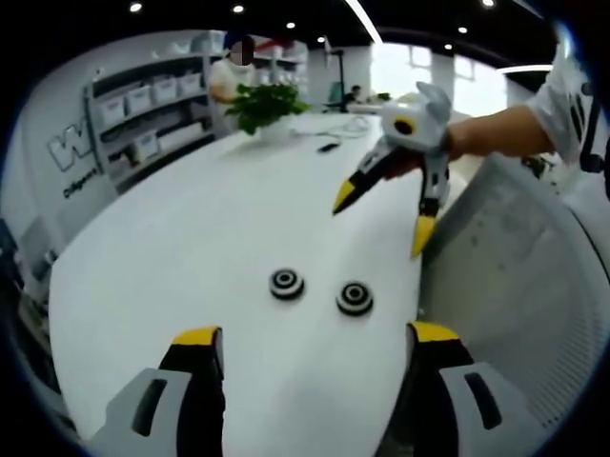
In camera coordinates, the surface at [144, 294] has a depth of 0.24 meters.
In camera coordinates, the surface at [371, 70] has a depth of 3.59 meters.
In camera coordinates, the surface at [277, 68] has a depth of 2.82 meters.
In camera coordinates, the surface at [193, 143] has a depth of 2.25 meters.
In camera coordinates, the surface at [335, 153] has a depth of 0.66 meters.
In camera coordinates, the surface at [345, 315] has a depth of 0.22 meters.
